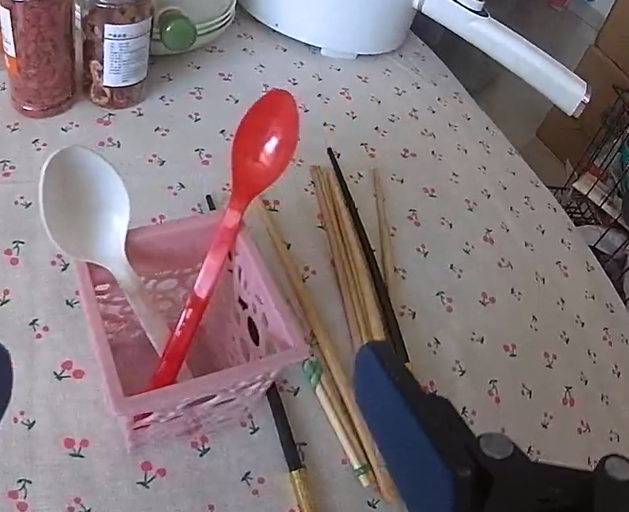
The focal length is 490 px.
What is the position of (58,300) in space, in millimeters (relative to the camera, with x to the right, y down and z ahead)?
(-151, 29, 264)

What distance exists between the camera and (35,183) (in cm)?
30.1

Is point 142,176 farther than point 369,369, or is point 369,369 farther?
point 142,176

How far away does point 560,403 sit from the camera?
0.332 meters

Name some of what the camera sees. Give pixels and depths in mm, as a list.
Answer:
- pink basket [202, 394]: 168 mm

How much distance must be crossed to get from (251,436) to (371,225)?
0.187 metres

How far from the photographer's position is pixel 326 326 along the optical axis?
1.033 ft

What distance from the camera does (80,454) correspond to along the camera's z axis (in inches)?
8.69

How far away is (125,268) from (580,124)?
1.210 m

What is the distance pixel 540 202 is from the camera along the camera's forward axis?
466mm

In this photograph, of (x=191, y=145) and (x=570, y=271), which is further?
(x=570, y=271)

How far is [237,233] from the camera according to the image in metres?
0.210

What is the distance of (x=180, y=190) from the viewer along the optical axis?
0.339 m

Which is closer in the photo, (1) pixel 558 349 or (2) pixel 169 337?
(2) pixel 169 337

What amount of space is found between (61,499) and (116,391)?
0.108 metres

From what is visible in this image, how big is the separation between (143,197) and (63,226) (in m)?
0.168

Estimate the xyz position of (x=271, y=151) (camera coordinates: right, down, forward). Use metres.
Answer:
(-0.017, -0.043, 0.199)

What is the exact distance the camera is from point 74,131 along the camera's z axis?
13.28 inches
